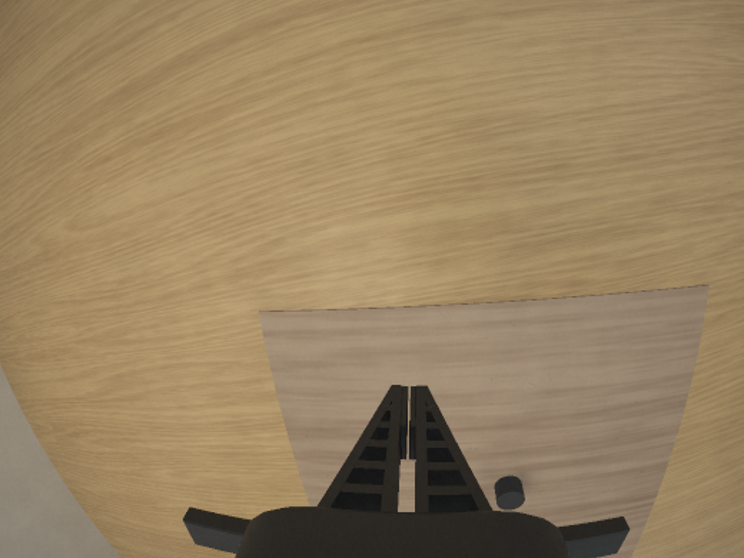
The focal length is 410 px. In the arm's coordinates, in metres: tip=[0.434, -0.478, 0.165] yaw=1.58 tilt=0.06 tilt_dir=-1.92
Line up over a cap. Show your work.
Cap: pixel (510, 492)
Going straight down, the gripper lands at: (419, 323)
Gap right in the image ≈ 0.064 m
Gap up in the image ≈ -0.119 m
Image right, in the arm's axes = (cos(yaw), sin(yaw)) = (cos(1.58), sin(1.58)) = (-0.009, 1.000)
Image up, in the arm's axes = (-sin(yaw), cos(yaw)) = (-1.000, -0.009)
Move = gap right × image right + gap up × image up = 0.064 × (-0.009, 1.000) + (-0.119) × (-1.000, -0.009) = (0.118, 0.065) m
Target = tip + move = (0.434, -0.478) + (0.118, 0.065) = (0.552, -0.413) m
Length of the move = √(0.118² + 0.065²) = 0.135 m
Already lined up (within 0.02 m)? 0.135 ≥ 0.02, so no
